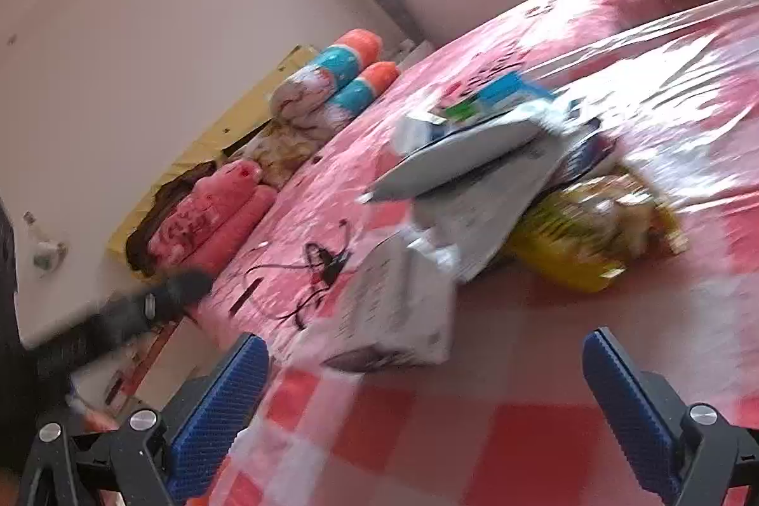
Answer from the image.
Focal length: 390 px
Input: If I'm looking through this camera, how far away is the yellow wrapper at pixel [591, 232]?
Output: 15.9 cm
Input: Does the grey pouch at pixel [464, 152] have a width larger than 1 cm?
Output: Yes
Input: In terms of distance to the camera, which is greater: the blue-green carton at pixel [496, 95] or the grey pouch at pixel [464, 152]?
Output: The blue-green carton
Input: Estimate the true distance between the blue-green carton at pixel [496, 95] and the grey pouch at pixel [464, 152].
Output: 8.1 cm
